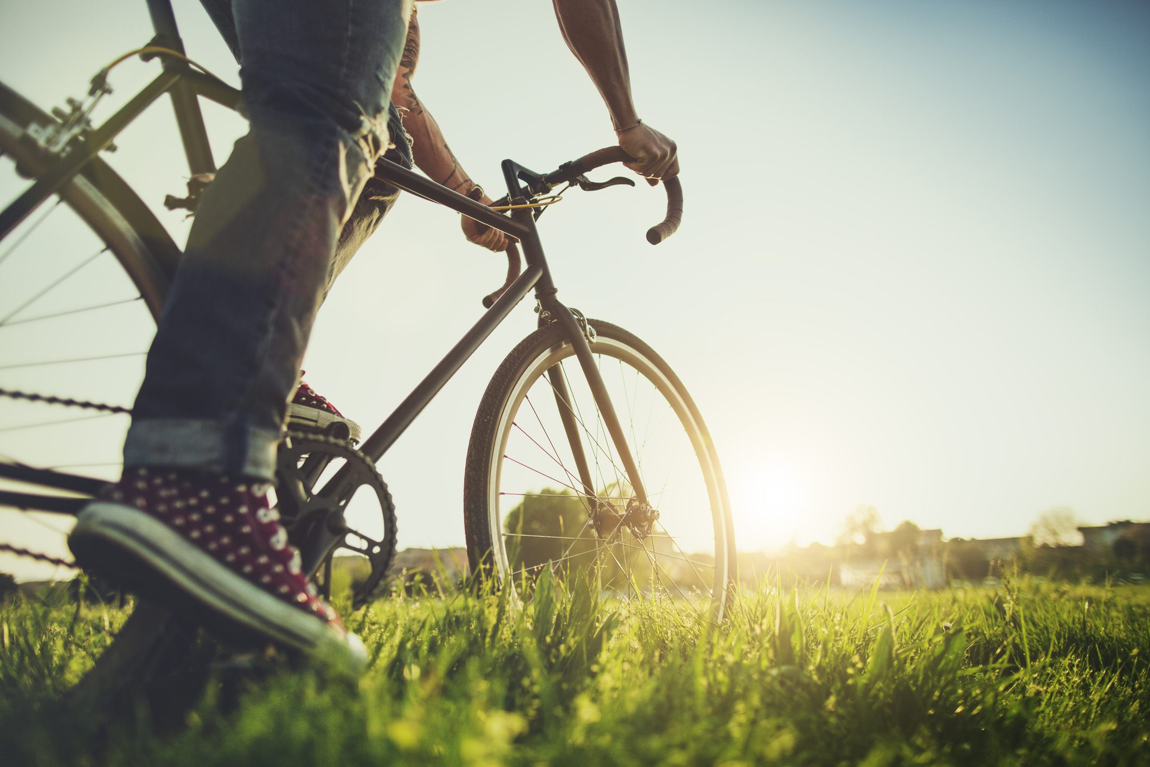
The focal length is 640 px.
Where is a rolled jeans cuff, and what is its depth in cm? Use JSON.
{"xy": [203, 447], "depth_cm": 53.8}
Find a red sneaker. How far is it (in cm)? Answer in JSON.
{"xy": [208, 557], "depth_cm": 52.2}
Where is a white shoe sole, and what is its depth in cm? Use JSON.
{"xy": [199, 582], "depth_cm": 50.6}
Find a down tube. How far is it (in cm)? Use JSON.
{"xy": [448, 366], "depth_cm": 88.3}
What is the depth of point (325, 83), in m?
0.630
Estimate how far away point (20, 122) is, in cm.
63.5
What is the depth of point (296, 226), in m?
0.597
